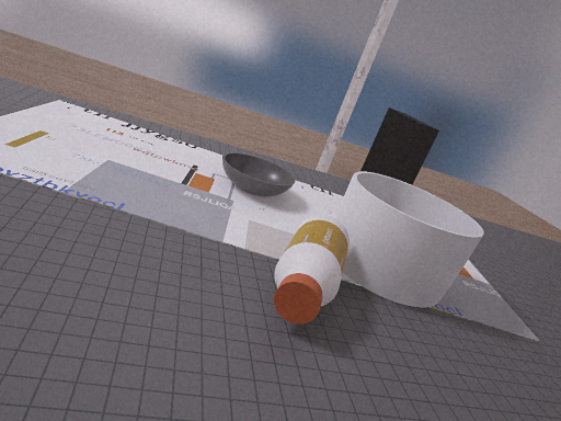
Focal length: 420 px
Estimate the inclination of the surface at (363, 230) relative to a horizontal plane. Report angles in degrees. Roughly 88°.
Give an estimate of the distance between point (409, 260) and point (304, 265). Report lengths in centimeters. Roughly 11cm.
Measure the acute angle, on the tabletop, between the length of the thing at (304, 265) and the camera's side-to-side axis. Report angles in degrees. Roughly 75°.
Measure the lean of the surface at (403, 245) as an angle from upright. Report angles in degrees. Roughly 1°.
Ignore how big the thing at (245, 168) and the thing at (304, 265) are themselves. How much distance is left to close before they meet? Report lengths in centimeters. Roughly 10cm.
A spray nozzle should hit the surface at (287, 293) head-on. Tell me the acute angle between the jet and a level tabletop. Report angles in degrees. Roughly 0°.
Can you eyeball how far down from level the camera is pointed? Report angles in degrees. Roughly 21°.
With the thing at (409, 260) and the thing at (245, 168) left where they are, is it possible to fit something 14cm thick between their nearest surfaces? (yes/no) No.
